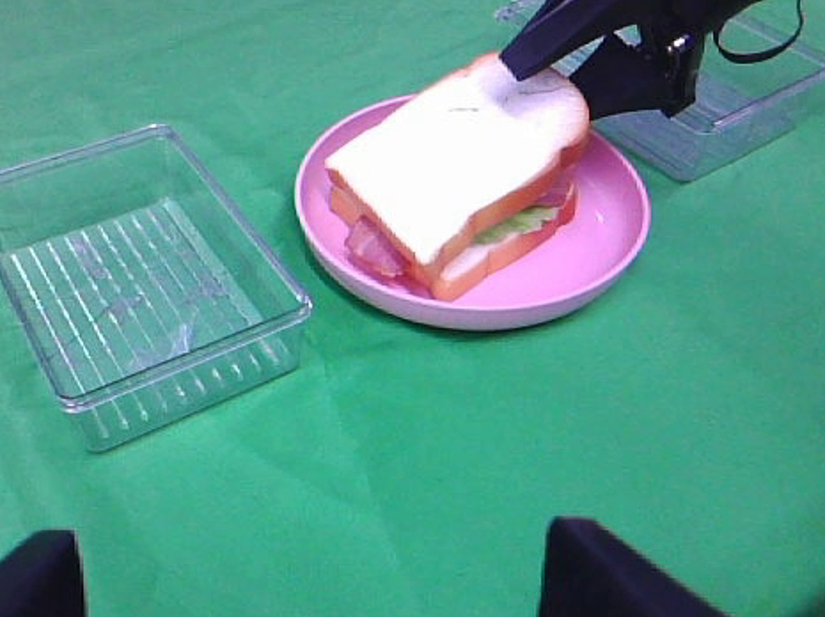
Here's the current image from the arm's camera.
How much distance separates the camera from the sandwich in centimetres? Round it. 49
How much distance separates the camera from the plate in centimetres? Round it. 53
In the real world, how wide is the sandwich in centimetres? Round it. 16
